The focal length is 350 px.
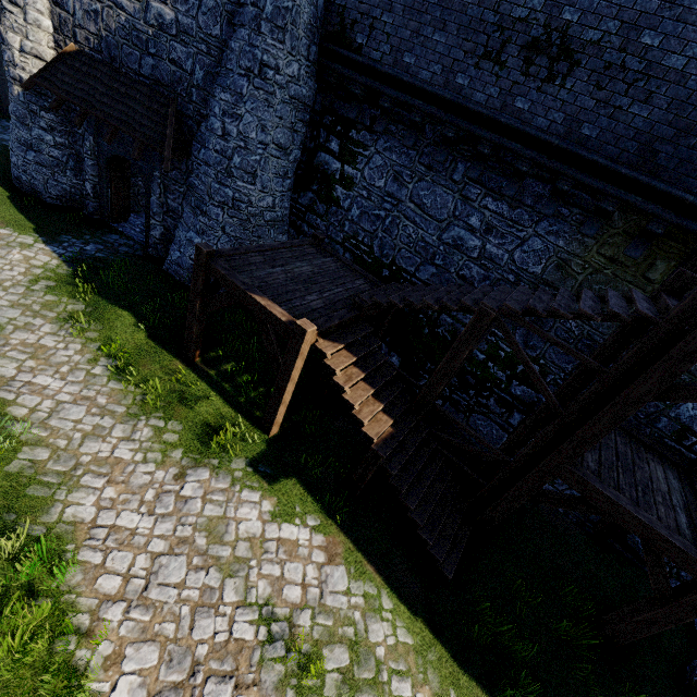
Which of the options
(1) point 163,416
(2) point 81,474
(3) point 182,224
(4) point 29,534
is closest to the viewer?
(4) point 29,534

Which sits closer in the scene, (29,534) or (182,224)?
(29,534)

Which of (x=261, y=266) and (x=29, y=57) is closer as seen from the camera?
(x=261, y=266)

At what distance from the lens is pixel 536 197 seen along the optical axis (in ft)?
27.3

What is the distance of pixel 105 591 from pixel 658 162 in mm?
11930

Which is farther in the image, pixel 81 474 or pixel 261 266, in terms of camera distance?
pixel 261 266

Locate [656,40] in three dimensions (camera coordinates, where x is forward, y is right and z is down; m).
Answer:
(6.20, 5.47, -5.47)

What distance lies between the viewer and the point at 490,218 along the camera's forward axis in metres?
9.00

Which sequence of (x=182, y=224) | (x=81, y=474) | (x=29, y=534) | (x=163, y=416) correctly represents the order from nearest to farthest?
(x=29, y=534), (x=81, y=474), (x=163, y=416), (x=182, y=224)

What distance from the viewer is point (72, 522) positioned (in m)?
5.61

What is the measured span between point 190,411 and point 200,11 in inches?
402

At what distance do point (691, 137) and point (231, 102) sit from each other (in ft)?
33.1

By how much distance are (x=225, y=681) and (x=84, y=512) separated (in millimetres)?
3432

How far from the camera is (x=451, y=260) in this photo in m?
9.89

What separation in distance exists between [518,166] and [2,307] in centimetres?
1306

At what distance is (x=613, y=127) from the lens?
22.5ft

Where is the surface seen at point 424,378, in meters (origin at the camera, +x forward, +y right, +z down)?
(11.61, 2.52, 1.00)

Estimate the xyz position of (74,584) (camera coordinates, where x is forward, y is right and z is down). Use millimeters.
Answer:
(4965, -3902, 3359)

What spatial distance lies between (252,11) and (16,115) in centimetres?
1027

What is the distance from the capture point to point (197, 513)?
637 centimetres

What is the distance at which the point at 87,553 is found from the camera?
535cm

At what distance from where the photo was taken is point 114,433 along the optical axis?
23.4 ft

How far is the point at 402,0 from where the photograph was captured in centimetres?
812
